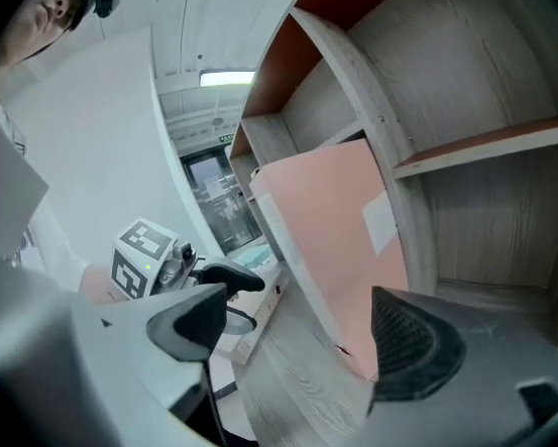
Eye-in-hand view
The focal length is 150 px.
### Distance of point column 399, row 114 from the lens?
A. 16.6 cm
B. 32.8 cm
A

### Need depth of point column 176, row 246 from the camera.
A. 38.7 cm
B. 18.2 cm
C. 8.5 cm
B

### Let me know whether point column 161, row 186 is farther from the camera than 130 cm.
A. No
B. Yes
A

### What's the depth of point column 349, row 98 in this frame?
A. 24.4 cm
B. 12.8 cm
B

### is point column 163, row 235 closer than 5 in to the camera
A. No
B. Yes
A

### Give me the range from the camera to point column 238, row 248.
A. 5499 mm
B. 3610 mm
B

